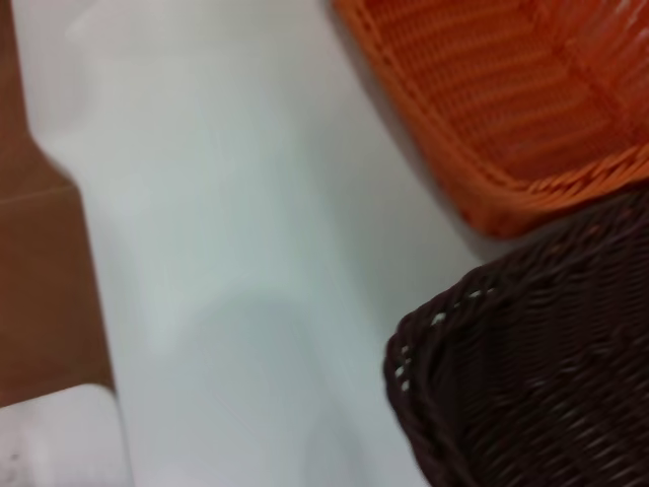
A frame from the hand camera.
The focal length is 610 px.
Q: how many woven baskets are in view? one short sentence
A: There are two woven baskets in view.
Q: depth of the point at 286,147
A: roughly 398 millimeters
Q: Give me the depth of the point at 584,395.
A: roughly 310 millimeters
Q: Please report the distance between the lens and the brown basket at 537,376.
A: roughly 312 millimeters
Q: whether the orange basket at 517,91 is farther from the viewer than the point at 537,198
Yes or no?
A: yes
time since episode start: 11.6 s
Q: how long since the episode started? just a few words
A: 11.6 s
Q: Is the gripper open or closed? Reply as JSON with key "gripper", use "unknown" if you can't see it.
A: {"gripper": "unknown"}
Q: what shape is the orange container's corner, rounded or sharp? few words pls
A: rounded corner
